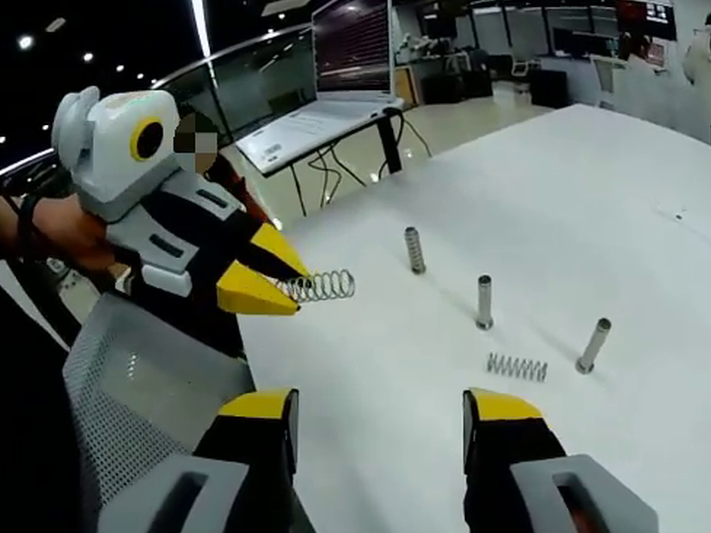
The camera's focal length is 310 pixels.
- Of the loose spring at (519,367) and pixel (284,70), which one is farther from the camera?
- pixel (284,70)
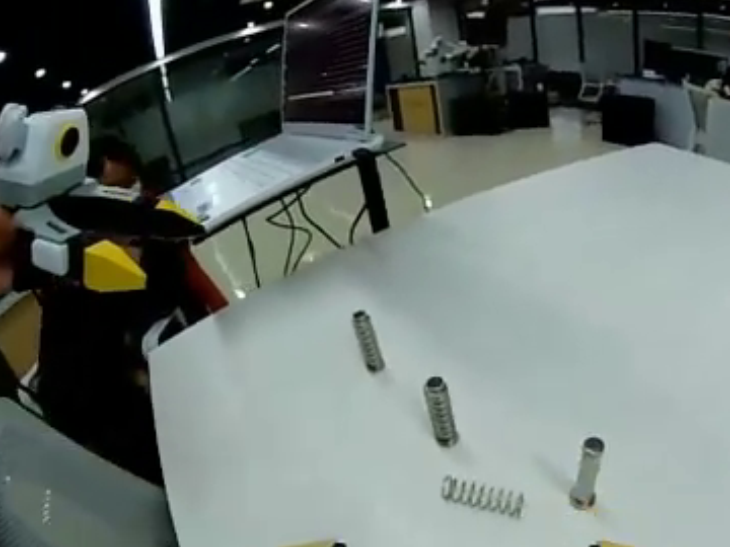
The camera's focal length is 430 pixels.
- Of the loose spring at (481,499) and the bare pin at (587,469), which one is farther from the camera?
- the loose spring
